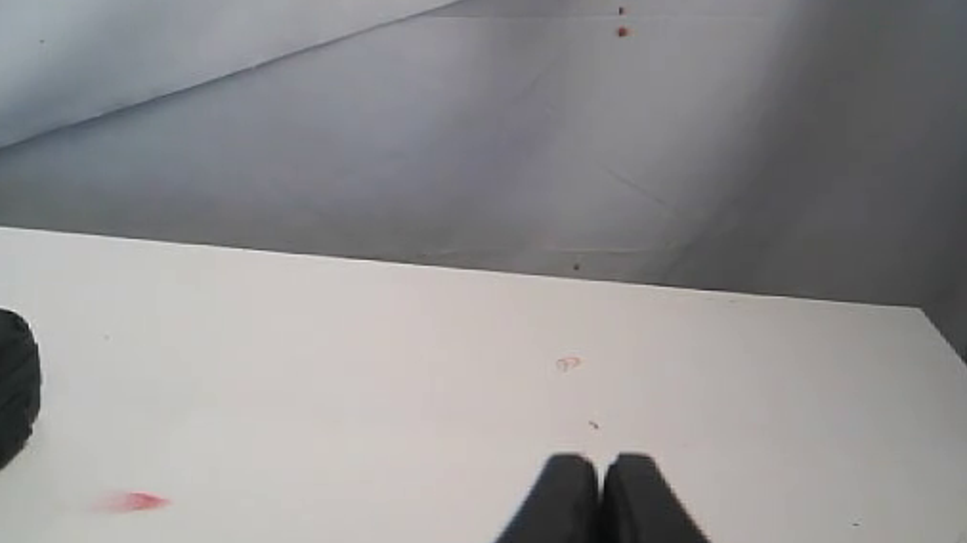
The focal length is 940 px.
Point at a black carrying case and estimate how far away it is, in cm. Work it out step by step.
Position in the image: (8, 360)
Opposite edges: (9, 312), (9, 461)
Size in the image = 461 - 312 = 149 px
Real size: about 7.0 cm
Depth = focal length * real size / size in the image = 940 * 7.0 / 149 = 44.2 cm
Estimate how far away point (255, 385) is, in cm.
52.7
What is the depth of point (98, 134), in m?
0.917
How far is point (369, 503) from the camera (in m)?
0.448
